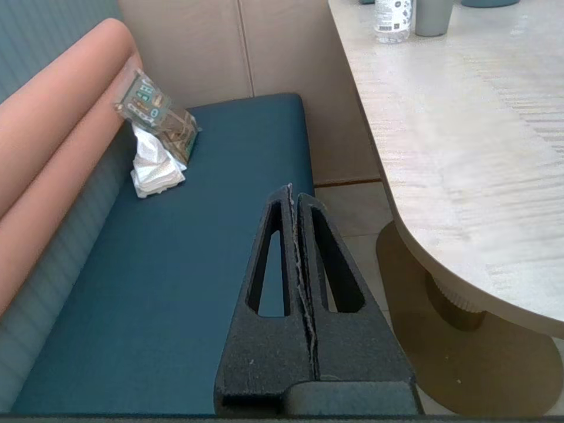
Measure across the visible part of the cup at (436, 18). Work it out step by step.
Physical span ≈ 6.3 cm
Endpoints: (416, 18), (449, 18)
Span in pixels = 449 - 416 = 33 px
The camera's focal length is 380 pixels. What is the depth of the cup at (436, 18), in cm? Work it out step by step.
Depth = focal length × physical span / span in pixels = 380 × 6.3 / 33 = 72.5 cm
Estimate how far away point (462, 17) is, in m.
0.827
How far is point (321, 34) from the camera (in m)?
1.340
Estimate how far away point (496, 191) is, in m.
0.388
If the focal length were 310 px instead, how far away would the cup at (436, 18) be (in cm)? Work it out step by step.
Depth = focal length × physical span / span in pixels = 310 × 6.3 / 33 = 59.2 cm
